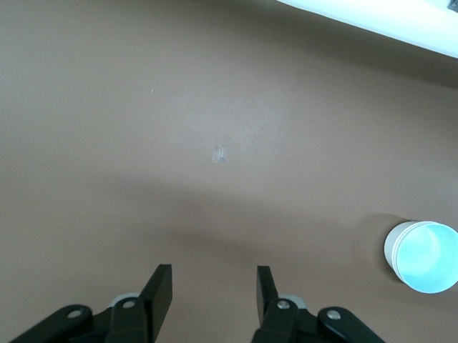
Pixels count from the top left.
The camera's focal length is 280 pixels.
The TCP must translate sideways to align with the white bowl @ (390, 250), by 0.292 metres right.
Depth-wise, along the approach, the white bowl @ (390, 250) lies in front of the fingers by 0.316 metres.
